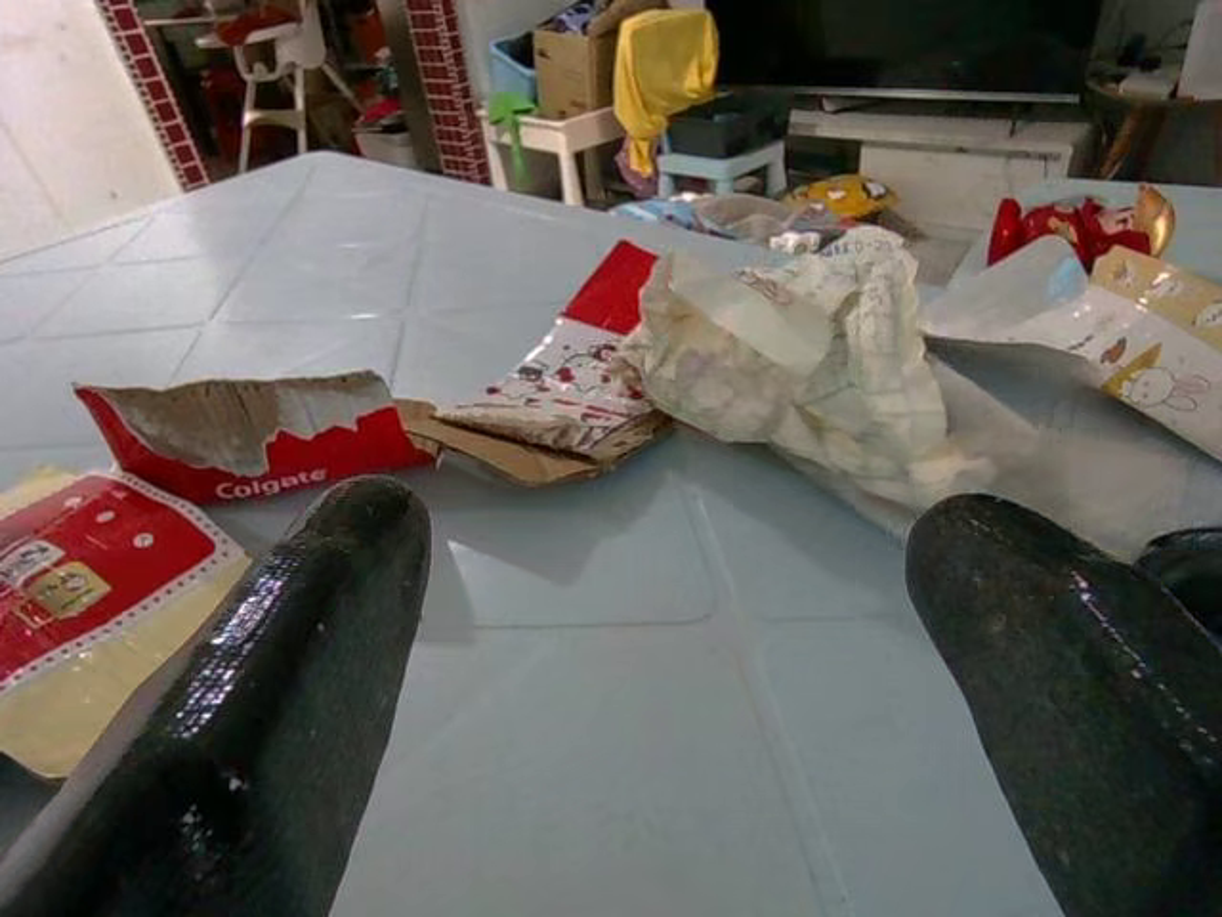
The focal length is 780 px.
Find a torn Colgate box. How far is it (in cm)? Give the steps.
Location: (251, 430)
Edges: (109, 447), (410, 430)
Size in pixels = √((410 - 109)² + (447 - 430)²) = 301 px
Physical size ≈ 10.8 cm
Distance from the camera = focal length · physical size / size in pixels = 780 · 10.8 / 301 = 28.0 cm
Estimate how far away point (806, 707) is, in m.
0.189
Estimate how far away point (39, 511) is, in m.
0.263
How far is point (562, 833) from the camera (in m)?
0.171
